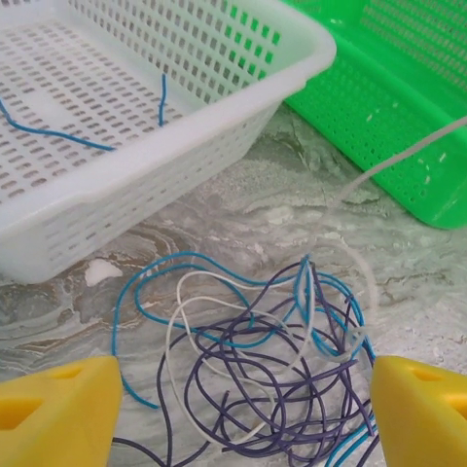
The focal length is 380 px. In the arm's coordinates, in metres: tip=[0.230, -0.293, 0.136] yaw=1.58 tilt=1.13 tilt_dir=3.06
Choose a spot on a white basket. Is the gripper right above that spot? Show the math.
White basket: pixel (148, 185)
Where the gripper would land: (198, 457)
Error right in the picture ≈ -0.042 m
Error up in the picture ≈ 0.119 m
Picture right, in the arm's axes = (cos(yaw), sin(yaw)) = (cos(1.58), sin(1.58)) = (-0.009, 1.000)
Picture up, in the arm's axes = (-sin(yaw), cos(yaw)) = (-1.000, -0.009)
Move = error right * picture right + error up * picture up = -0.042 * (-0.009, 1.000) + 0.119 * (-1.000, -0.009) = (-0.119, -0.043) m
Goal = tip + move = (0.230, -0.293) + (-0.119, -0.043) = (0.111, -0.336) m
Distance to move = sqrt((-0.119)^2 + (-0.043)^2) = 0.127 m
Lined up (within 0.02 m)? 0.127 >= 0.02, so no
